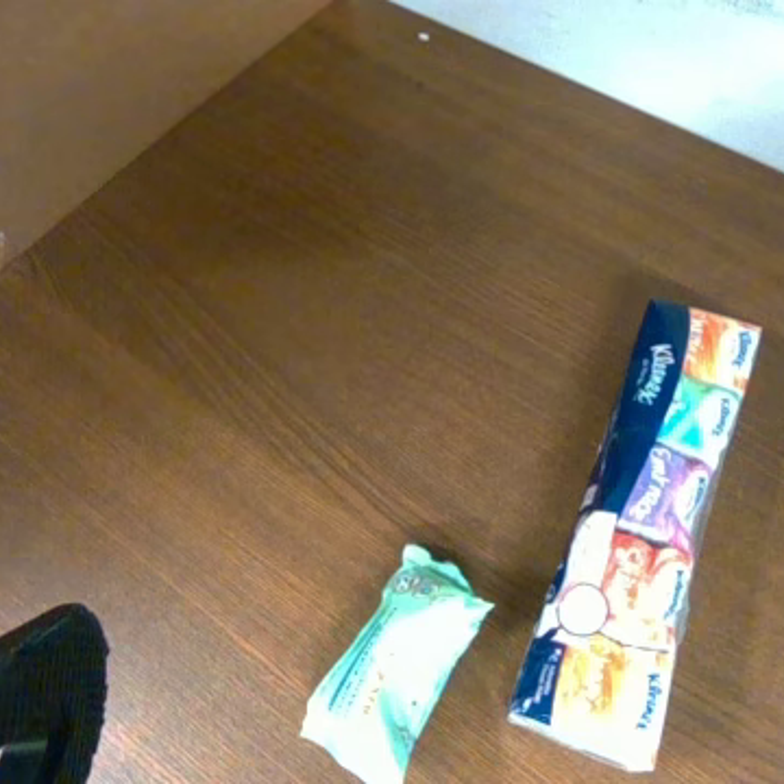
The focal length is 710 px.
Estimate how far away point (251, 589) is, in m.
0.43
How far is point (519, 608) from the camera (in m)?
0.42
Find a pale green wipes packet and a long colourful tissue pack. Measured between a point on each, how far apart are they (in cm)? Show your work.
Pale green wipes packet: pixel (375, 695), depth ≈ 37.2 cm
Long colourful tissue pack: pixel (593, 689), depth ≈ 34.9 cm
Difference in the image plane ≈ 11.3 cm
Depth difference = 37.2 - 34.9 = 2.3 cm
Total distance = sqrt(difference in the image plane^2 + depth difference^2) = sqrt(11.3^2 + 2.3^2) = 11.5 cm
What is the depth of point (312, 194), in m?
0.58
